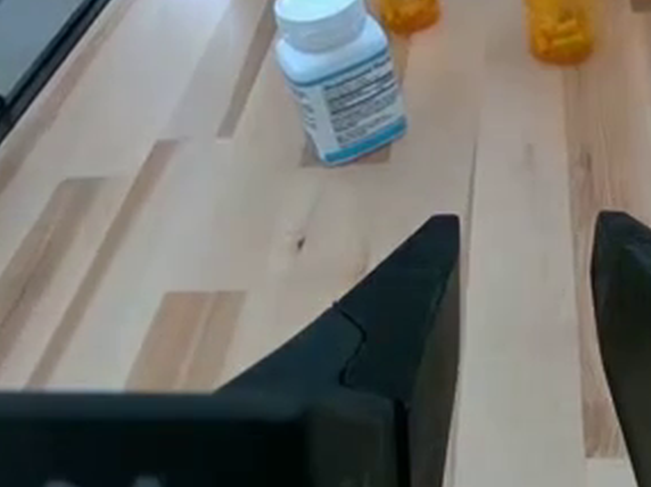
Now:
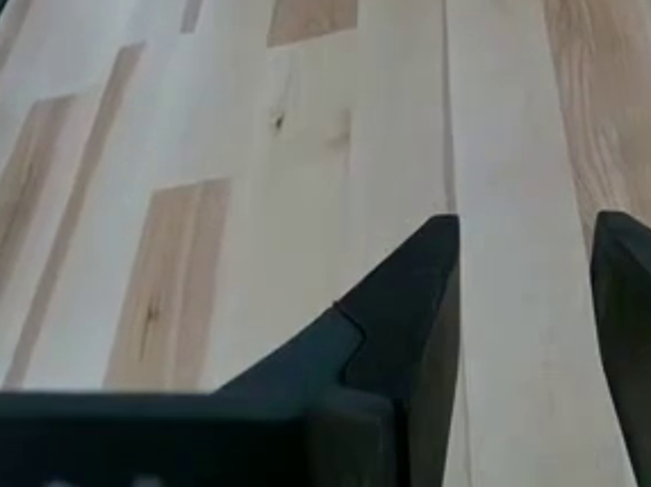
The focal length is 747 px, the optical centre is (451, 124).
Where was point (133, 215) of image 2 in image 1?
[142, 311]
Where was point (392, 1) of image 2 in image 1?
[425, 143]
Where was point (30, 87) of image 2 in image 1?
[62, 163]
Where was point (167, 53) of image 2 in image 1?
[201, 154]
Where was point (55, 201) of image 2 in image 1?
[68, 283]
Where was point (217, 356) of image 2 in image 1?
hidden
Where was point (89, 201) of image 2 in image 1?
[102, 289]
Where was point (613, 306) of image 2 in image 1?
on the gripper
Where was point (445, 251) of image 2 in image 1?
on the gripper
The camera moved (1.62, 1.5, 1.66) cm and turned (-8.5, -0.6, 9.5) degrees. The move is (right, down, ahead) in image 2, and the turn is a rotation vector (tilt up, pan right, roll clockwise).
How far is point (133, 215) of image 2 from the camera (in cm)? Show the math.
Same point in image 1: (142, 311)
Lens distortion: small
With the camera's turn undone = (142, 311) rotated by (8.5, 0.6, -9.5) degrees = (185, 242)
Disparity in x = 185 - 133 = 52 px
Pixels from centre = 185 - 451 = -266 px
Depth = (focal length * move right - pixels from centre * move ahead) / disparity = (747 * 1.62 - (-266) * 1.66) / 52 = (1210.14 - (-441.56)) / 52 = 1651.7 / 52 = 31.8 cm
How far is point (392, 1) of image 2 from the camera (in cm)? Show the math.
Same point in image 1: (425, 143)
Lens distortion: small
With the camera's turn undone = (425, 143) rotated by (8.5, 0.6, -9.5) degrees = (427, 36)
Disparity in x = 427 - 392 = 35 px
Pixels from centre = 427 - 451 = -24 px
Depth = (focal length * move right - pixels from centre * move ahead) / disparity = (747 * 1.62 - (-24) * 1.66) / 35 = (1210.14 - (-39.84)) / 35 = 1249.98 / 35 = 35.7 cm
